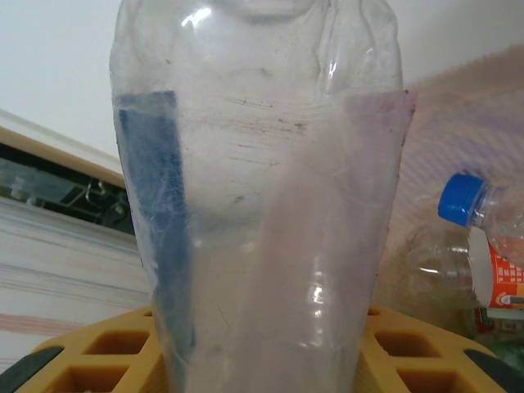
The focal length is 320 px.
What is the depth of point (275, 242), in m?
0.06
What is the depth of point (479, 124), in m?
0.18
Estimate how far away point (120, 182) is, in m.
0.75
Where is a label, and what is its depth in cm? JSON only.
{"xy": [508, 276], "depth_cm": 18.8}
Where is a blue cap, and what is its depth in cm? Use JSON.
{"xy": [459, 196], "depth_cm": 18.9}
